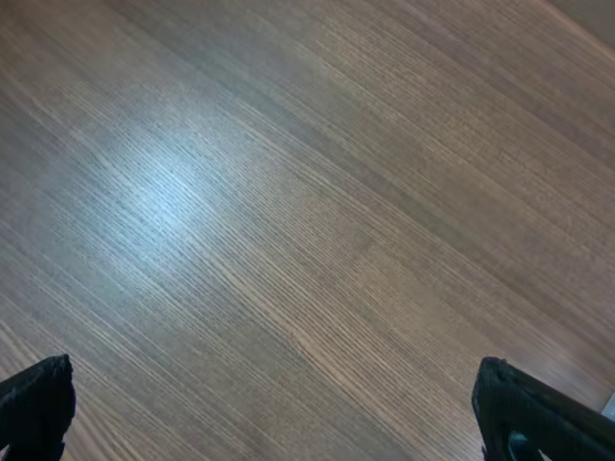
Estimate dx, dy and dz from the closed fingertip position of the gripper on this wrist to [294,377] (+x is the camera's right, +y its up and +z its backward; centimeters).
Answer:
(-0.2, -6.9, -19.7)

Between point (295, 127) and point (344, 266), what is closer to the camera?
point (344, 266)

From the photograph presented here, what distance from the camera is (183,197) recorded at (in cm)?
31.0

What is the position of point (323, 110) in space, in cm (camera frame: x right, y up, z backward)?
(1.2, 9.8, -34.2)

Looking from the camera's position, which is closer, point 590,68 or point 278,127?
point 278,127

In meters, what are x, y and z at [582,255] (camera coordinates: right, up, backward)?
(0.215, -0.020, -0.342)

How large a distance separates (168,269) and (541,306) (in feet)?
0.924

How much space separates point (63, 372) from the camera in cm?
8.8

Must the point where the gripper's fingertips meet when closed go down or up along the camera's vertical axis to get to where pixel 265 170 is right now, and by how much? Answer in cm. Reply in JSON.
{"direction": "up", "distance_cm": 8.0}

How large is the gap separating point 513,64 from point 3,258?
0.442 m

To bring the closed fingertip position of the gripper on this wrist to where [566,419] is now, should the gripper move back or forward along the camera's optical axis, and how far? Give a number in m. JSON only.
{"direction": "back", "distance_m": 0.025}

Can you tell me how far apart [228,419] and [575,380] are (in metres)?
0.254

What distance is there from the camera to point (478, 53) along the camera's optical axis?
37.4 centimetres

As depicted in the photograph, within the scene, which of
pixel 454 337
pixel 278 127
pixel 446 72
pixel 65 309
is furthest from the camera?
pixel 446 72

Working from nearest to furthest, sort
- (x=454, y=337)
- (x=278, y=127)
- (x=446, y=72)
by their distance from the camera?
(x=454, y=337) → (x=278, y=127) → (x=446, y=72)

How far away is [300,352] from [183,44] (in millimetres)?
266

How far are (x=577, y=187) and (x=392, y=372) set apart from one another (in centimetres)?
21.7

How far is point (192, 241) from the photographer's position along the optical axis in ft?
0.997

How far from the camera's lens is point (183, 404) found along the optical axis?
0.278m

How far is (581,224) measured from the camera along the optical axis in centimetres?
34.8

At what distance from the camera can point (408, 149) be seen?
1.128 ft

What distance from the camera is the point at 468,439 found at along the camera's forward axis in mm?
298

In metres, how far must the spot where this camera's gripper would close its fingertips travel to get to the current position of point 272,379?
0.207

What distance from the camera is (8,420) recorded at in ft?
0.228

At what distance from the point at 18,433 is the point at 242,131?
282 mm

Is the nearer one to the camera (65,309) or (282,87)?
(65,309)

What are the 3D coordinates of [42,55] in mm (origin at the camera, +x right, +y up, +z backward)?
(-216, 143, -322)
